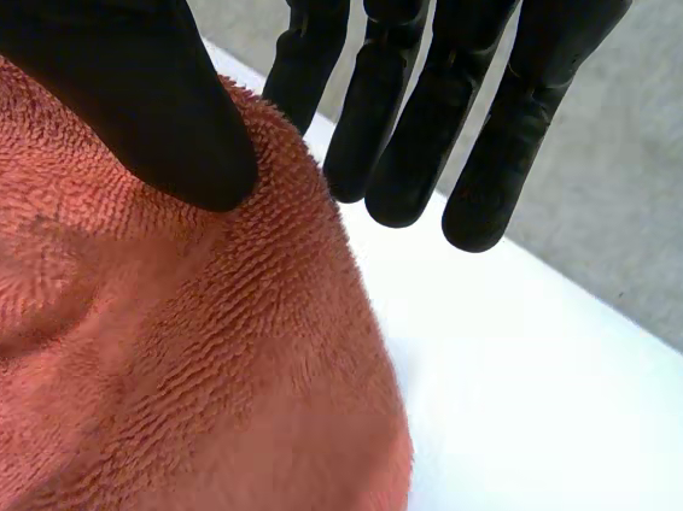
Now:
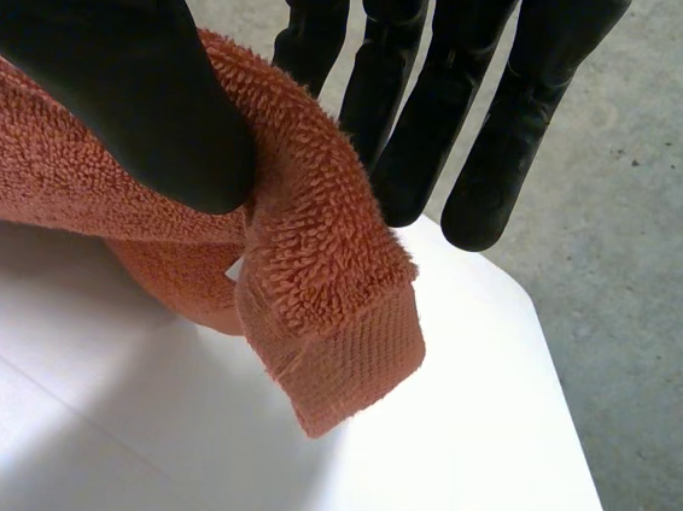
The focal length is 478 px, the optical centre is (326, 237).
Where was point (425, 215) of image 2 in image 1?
[677, 350]
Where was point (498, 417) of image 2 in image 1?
out of view
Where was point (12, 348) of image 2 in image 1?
out of view
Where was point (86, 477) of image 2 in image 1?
out of view
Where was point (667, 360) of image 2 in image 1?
out of view
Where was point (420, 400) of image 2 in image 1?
out of view
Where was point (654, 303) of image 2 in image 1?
out of view
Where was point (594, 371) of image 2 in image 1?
out of view
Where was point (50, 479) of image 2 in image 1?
out of view
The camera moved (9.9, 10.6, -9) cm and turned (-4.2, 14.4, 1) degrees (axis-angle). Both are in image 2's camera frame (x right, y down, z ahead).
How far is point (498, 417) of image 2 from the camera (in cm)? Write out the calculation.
Same point in image 1: out of view, so can't triangulate
Depth ≈ 34.1 cm
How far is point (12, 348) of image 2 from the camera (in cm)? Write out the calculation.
Same point in image 1: out of view, so can't triangulate
Depth ≈ 18.1 cm
